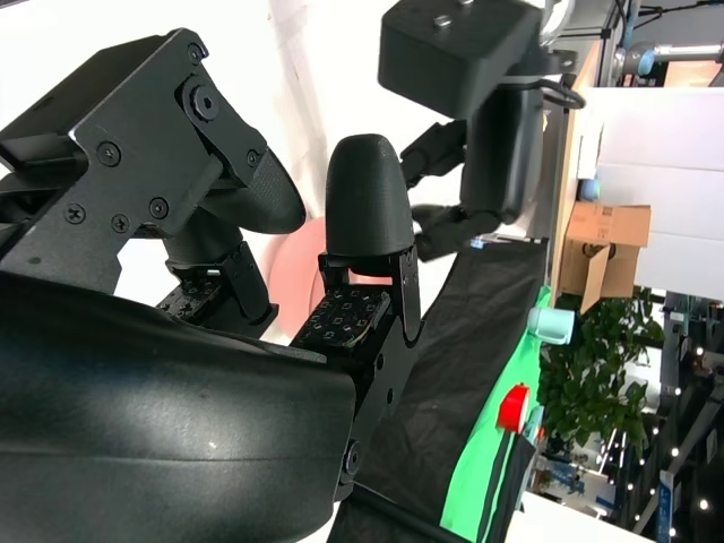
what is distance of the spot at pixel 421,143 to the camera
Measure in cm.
32.3 centimeters
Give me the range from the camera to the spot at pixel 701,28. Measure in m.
2.227 meters
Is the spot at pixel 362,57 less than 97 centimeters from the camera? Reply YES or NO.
YES
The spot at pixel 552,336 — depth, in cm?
100.0 centimeters
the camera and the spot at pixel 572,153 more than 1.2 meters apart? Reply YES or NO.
YES
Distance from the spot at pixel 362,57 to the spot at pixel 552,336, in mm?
801 millimeters
